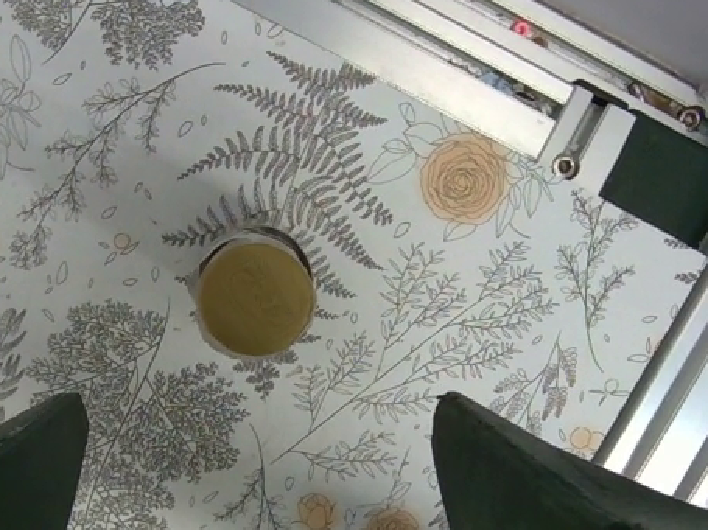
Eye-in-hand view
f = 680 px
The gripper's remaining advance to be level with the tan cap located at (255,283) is 3 centimetres.
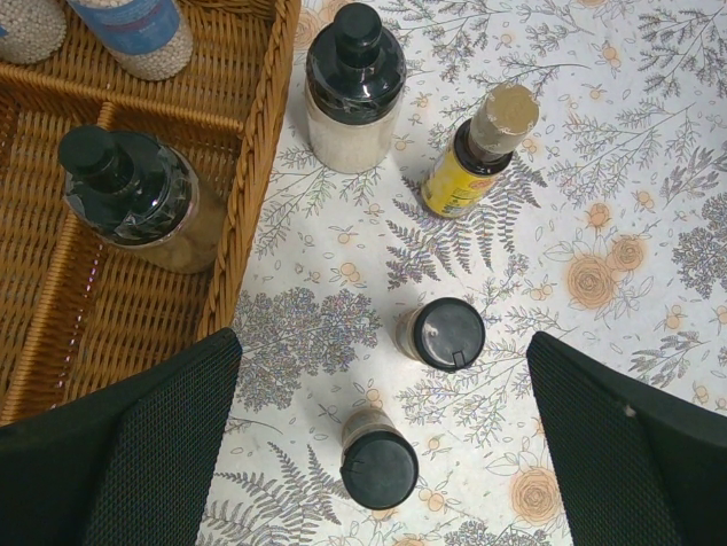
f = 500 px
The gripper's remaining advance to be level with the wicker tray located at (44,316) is 9 centimetres.
